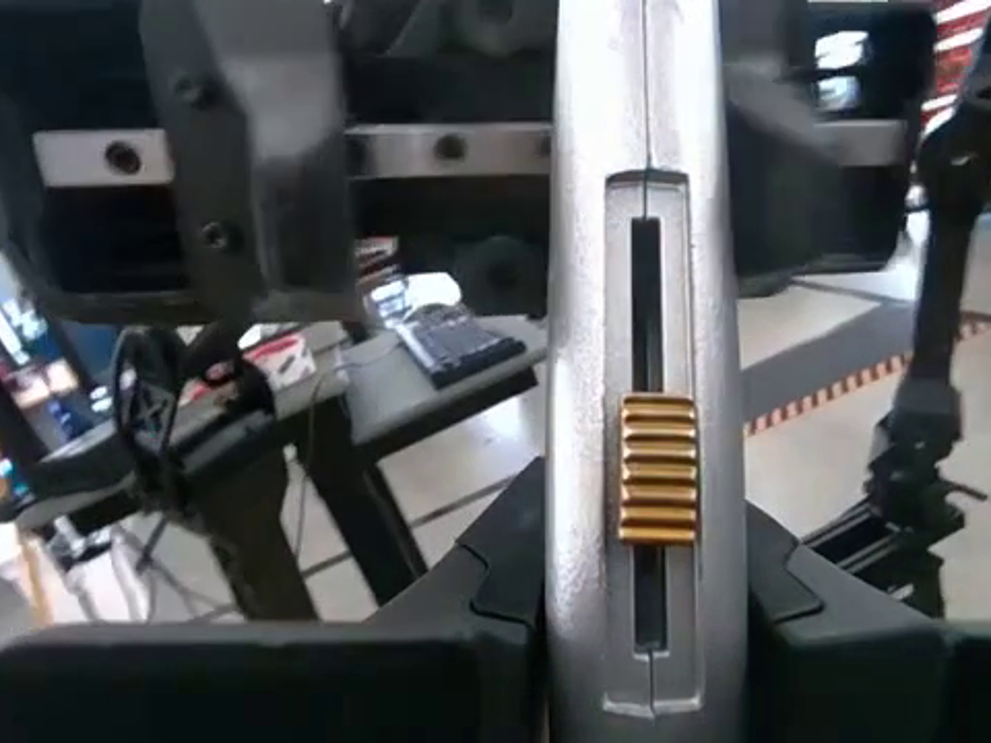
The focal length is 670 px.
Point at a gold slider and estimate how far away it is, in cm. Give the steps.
Location: (657, 415)
Opposite edges: (659, 395), (659, 545)
Size in the image = 545 - 395 = 150 px
True size ≈ 1.4 cm
Depth = focal length * true size / size in the image = 670 * 1.4 / 150 = 6.3 cm
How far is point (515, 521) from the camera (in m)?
0.080
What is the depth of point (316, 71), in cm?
11.1
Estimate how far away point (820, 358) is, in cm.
280.1
